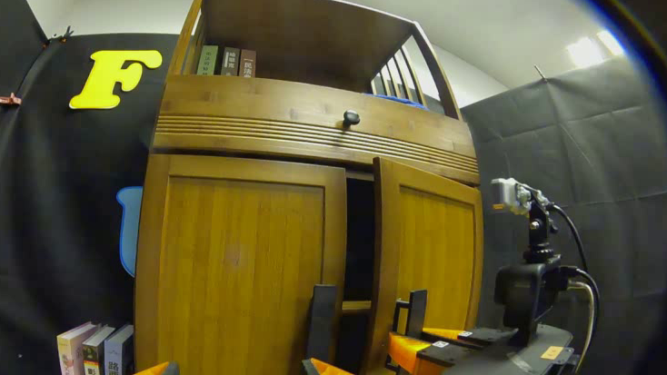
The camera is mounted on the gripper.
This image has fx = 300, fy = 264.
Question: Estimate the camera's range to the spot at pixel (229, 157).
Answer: That's 37.2cm.

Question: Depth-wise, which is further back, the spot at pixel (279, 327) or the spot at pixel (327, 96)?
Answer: The spot at pixel (327, 96) is farther.

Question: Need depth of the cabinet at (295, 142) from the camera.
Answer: It's roughly 41.2cm from the lens.

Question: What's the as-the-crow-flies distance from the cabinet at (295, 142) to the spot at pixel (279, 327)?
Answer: Estimated: 29.1cm.

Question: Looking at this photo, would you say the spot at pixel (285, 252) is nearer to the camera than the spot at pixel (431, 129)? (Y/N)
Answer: Y.

